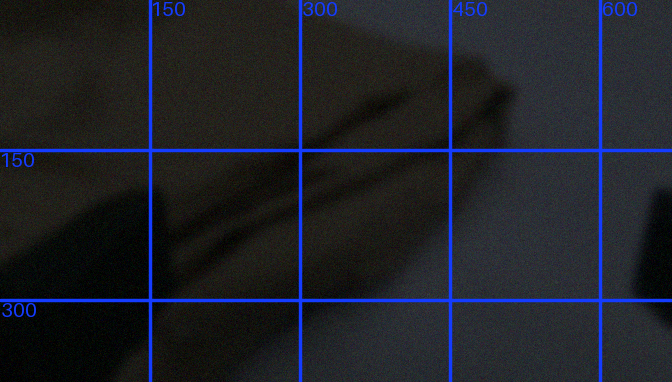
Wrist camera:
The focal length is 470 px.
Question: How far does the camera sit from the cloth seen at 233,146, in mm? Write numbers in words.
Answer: one hundred seventy-three millimetres

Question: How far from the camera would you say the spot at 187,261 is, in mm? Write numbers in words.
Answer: one hundred forty-one millimetres

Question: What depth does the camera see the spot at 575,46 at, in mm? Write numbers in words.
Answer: two hundred eighty-nine millimetres

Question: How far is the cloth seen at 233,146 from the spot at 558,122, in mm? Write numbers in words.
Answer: one hundred sixty-one millimetres

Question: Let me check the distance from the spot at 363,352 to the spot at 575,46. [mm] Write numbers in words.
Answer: two hundred forty-seven millimetres

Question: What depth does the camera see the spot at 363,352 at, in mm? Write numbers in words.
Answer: one hundred forty-five millimetres

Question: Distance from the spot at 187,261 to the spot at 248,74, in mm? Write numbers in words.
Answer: one hundred seventeen millimetres

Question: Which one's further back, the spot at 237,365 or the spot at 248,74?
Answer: the spot at 248,74

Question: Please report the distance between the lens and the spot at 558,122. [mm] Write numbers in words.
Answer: two hundred thirty millimetres

